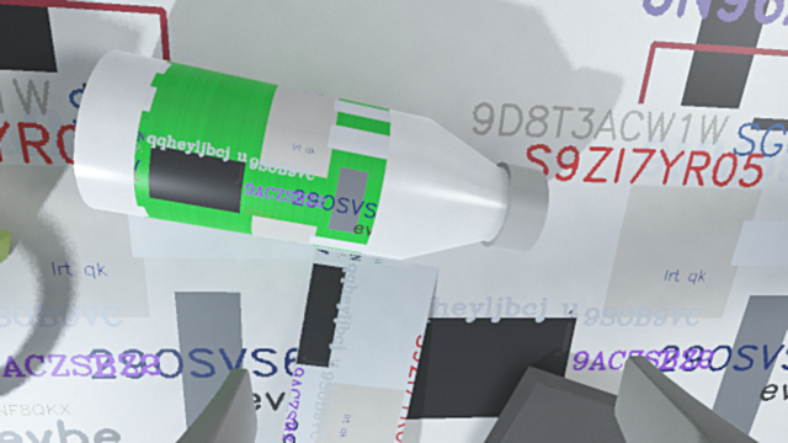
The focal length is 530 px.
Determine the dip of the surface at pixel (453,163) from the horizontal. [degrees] 48°.
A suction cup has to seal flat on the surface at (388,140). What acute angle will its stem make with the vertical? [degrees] 47°.
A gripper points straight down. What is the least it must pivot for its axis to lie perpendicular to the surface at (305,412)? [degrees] 9°.
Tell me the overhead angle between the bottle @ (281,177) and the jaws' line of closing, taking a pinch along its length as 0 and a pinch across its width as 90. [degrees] 14°.
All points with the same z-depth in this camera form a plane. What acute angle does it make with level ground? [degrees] 21°.
